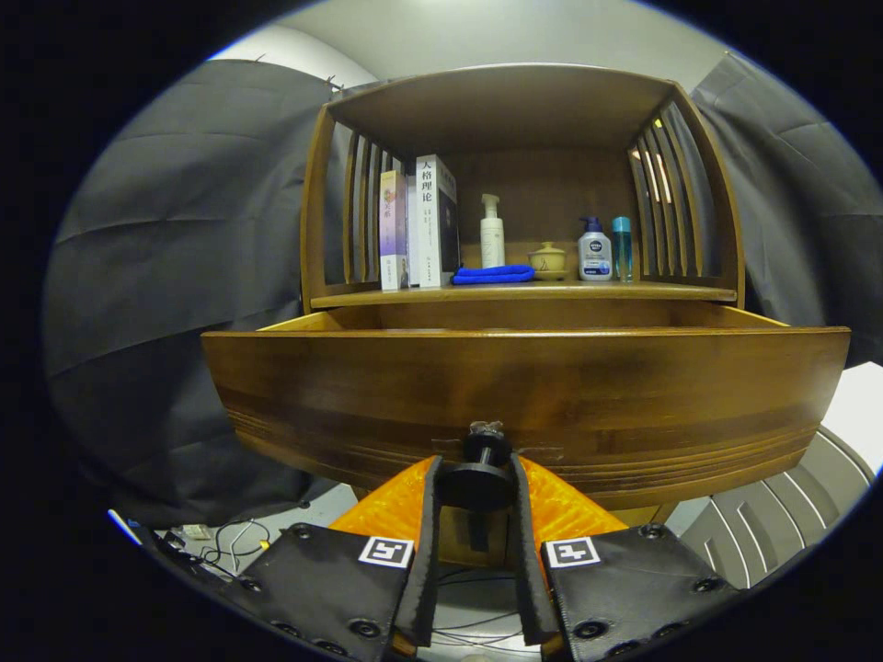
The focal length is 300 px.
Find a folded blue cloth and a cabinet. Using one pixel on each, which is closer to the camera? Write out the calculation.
Folded blue cloth: at (494, 273), depth ≈ 48.6 cm
Cabinet: at (522, 184), depth ≈ 58.2 cm
Compare the depths: 48.6 < 58.2
Answer: folded blue cloth
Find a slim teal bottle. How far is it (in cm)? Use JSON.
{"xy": [620, 249], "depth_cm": 50.3}
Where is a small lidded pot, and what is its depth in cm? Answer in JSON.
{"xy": [546, 260], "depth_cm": 52.6}
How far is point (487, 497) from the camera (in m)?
0.116
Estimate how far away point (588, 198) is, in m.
0.565
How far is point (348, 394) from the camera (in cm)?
16.4
